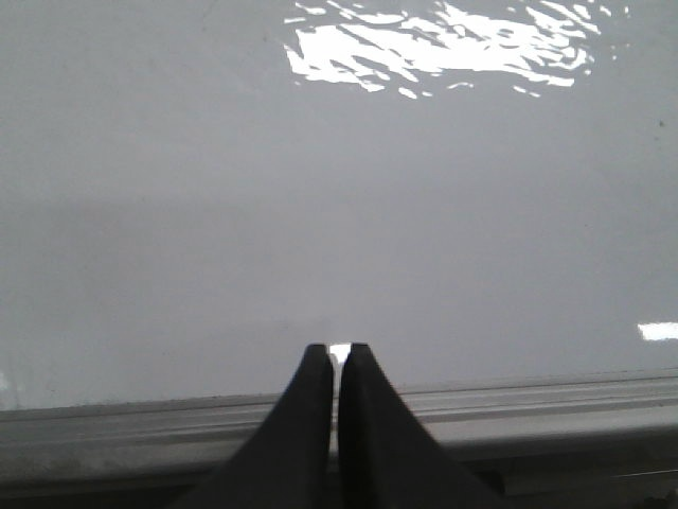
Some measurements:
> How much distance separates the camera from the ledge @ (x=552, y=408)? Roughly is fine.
154 millimeters.
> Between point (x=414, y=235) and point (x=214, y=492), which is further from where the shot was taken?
Point (x=414, y=235).
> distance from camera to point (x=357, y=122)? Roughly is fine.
173 millimeters.
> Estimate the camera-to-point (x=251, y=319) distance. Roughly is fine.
155 millimeters.
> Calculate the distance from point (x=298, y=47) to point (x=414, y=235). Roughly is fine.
74 millimeters.
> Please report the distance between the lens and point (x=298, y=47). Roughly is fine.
175 millimeters.
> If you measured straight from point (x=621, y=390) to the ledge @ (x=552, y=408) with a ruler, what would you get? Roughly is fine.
24 millimeters.
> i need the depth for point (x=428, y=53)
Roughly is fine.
181 millimeters.
